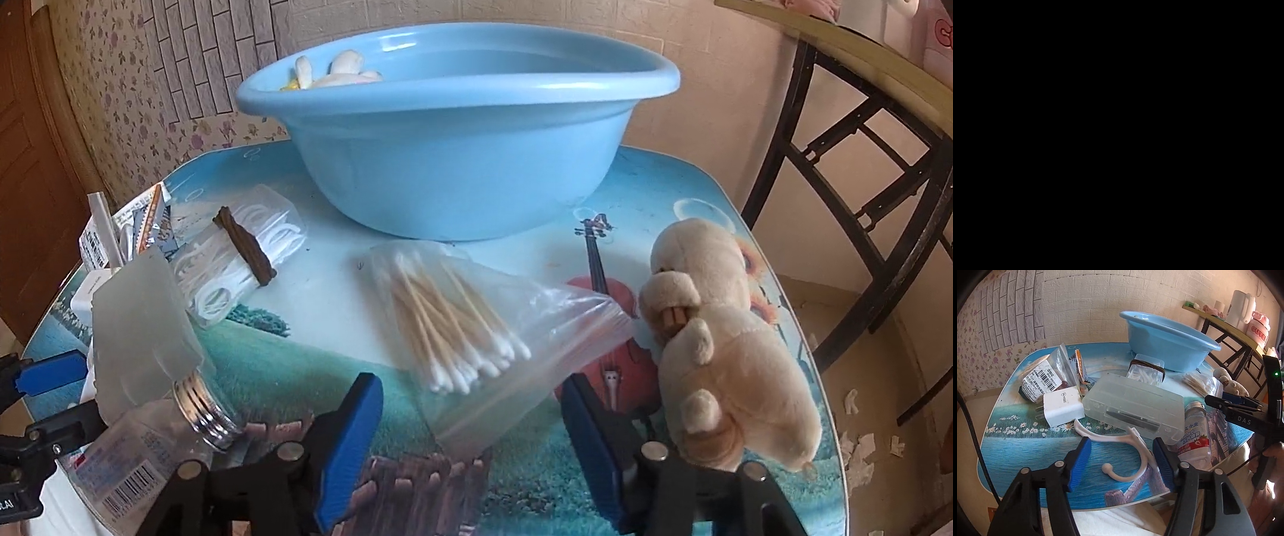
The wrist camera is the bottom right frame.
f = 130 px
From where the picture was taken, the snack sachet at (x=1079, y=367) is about 163 mm away.
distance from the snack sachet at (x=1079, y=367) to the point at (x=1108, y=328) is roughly 656 mm
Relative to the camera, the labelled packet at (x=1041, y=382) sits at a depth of 132 mm.
